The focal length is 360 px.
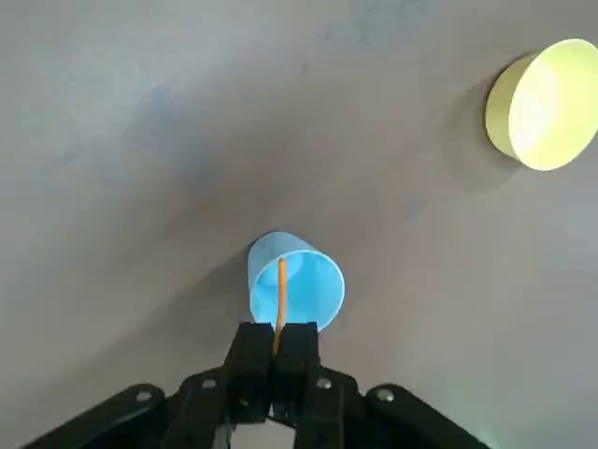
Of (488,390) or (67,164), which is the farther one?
(488,390)

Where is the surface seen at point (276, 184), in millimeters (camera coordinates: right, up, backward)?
(-24, 40, -332)

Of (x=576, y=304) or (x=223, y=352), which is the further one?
(x=576, y=304)

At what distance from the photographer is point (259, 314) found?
0.994ft

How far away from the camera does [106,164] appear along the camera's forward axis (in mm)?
286

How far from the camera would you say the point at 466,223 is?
0.41 metres

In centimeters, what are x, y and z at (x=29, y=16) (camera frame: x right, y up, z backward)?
(-18.5, 14.4, -24.5)

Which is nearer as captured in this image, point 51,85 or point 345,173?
point 51,85

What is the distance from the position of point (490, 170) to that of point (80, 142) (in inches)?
15.64

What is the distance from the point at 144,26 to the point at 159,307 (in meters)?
0.23

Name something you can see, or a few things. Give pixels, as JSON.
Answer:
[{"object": "brush", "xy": [280, 297]}]

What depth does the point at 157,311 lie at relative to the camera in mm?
338

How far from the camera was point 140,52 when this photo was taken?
10.60 inches

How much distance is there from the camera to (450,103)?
1.171ft

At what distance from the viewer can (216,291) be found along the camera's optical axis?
0.35m

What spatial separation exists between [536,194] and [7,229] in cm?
53.4

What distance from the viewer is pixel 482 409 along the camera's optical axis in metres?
0.54

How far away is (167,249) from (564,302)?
53.5 centimetres
